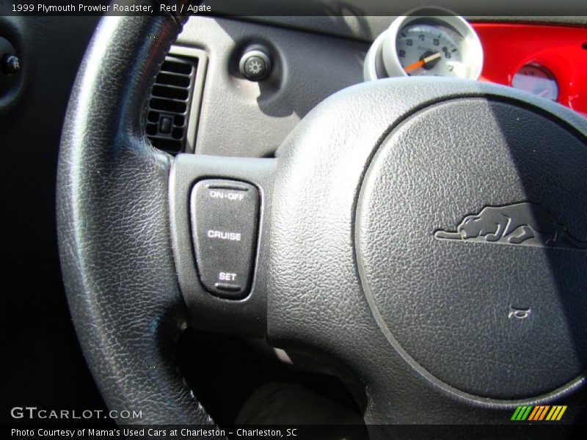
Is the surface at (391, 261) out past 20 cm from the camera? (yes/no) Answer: Yes
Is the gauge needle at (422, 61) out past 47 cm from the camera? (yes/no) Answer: Yes
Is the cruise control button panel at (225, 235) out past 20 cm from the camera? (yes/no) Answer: Yes
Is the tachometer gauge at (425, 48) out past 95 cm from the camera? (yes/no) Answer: No
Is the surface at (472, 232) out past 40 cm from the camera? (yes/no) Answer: Yes
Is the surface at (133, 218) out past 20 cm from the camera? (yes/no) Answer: Yes
